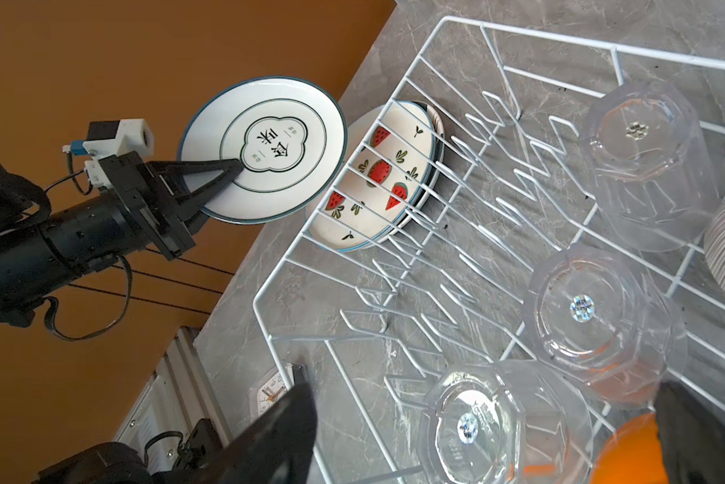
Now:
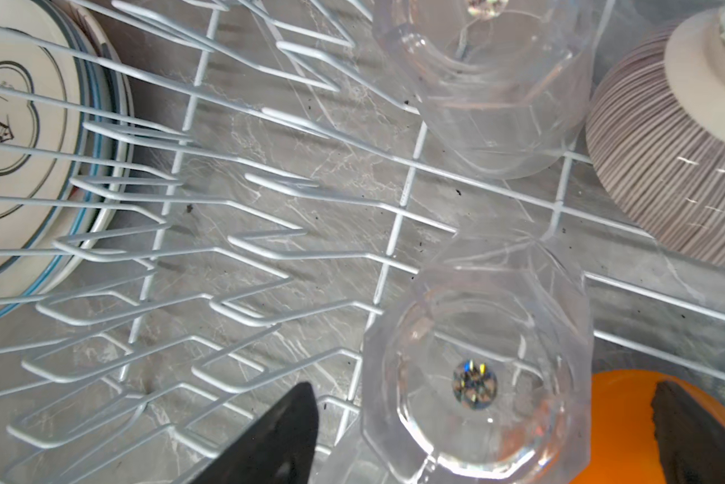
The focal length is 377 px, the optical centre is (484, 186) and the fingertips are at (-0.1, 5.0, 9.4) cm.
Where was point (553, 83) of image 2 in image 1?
[664, 175]
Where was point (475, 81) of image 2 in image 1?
[620, 164]
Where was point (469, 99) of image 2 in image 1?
[615, 172]
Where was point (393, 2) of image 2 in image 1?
[591, 126]
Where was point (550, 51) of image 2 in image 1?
[662, 158]
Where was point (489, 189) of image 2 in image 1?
[628, 255]
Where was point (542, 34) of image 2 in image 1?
[661, 151]
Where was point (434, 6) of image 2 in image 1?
[613, 135]
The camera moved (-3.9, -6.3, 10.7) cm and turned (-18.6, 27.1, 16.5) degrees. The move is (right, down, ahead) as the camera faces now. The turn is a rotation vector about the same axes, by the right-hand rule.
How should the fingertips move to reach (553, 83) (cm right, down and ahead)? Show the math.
In image 1: (664, 175)
Lens distortion: small
Corrected for the turn = (664, 175) rotated by (18.6, -27.1, -16.5) degrees = (452, 28)
Disparity in x = 452 - 553 = -101 px
Pixels from centre = 452 - 484 = -32 px
Depth = (focal length * move right - pixels from centre * move ahead) / disparity = (377 * (-3.9) - (-32) * 10.7) / (-101) = (-1470.3 - (-342.4)) / (-101) = -1127.9 / (-101) = 11.2 cm
Right of the camera ≈ 2.1 cm
Down from the camera ≈ -2.9 cm
From the fingertips = (right, down, depth) - fingertips = (2.1, -2.9, 11.2) - (-0.1, 5.0, 9.4) = (2.2, -7.9, 1.8) cm
Between the fingers? no
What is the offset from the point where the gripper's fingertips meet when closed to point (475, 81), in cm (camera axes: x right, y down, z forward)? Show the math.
In image 1: (620, 164)
Lens distortion: small
Corrected for the turn = (620, 164) rotated by (18.6, -27.1, -16.5) degrees = (409, 24)
Disparity in x = 409 - 475 = -66 px
Pixels from centre = 409 - 484 = -75 px
Depth = (focal length * move right - pixels from centre * move ahead) / disparity = (377 * (-3.9) - (-75) * 10.7) / (-66) = (-1470.3 - (-802.5)) / (-66) = -667.8 / (-66) = 10.1 cm
Right of the camera ≈ -0.2 cm
Down from the camera ≈ -2.6 cm
From the fingertips = (right, down, depth) - fingertips = (-0.2, -2.6, 10.1) - (-0.1, 5.0, 9.4) = (-0.1, -7.6, 0.7) cm
Between the fingers? no
